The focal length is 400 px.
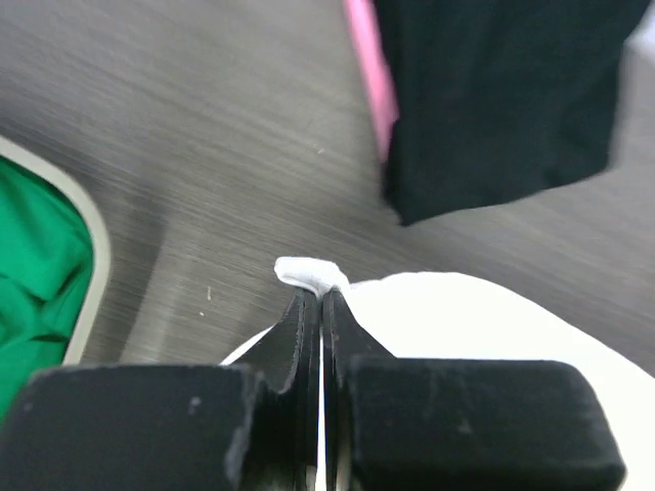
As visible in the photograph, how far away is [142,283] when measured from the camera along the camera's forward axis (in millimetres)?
306

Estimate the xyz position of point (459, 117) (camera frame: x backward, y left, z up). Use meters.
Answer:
(-0.286, -0.093, 0.094)

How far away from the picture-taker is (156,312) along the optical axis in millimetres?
312

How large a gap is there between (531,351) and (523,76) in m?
0.232

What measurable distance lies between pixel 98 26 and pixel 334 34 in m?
0.169

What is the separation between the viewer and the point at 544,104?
30.4 cm

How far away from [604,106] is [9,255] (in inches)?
17.51

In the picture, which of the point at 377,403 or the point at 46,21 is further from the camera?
the point at 46,21

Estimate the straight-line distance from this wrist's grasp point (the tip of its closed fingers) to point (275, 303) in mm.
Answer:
191

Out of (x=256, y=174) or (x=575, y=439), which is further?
(x=256, y=174)

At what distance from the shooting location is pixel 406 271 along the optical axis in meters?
0.360

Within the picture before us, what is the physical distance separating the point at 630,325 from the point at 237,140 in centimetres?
45.5

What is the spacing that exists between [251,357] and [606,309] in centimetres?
46.6

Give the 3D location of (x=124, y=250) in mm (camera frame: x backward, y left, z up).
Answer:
(-299, 153, -2)

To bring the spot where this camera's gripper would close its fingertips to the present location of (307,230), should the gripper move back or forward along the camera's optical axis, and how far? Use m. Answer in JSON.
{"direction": "forward", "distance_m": 0.183}

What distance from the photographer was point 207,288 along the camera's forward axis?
319mm

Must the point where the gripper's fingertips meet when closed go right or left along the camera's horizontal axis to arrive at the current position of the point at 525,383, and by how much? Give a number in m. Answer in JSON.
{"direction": "right", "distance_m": 0.020}

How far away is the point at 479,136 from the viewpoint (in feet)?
0.957

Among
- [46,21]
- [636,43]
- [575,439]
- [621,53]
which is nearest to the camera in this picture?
[575,439]

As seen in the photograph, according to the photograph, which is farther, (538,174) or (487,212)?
(487,212)

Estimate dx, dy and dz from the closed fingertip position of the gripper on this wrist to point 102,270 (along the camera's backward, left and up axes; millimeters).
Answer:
(-91, 133, 5)

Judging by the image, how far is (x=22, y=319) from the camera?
25.6 cm

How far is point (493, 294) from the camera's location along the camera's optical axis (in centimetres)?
36.6

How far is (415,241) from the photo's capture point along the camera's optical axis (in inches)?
14.07

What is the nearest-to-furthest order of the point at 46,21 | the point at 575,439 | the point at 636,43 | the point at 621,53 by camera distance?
the point at 575,439 < the point at 46,21 < the point at 621,53 < the point at 636,43

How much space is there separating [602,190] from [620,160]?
0.037m

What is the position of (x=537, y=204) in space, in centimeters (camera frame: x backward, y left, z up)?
(-38.4, -20.1, 4.2)
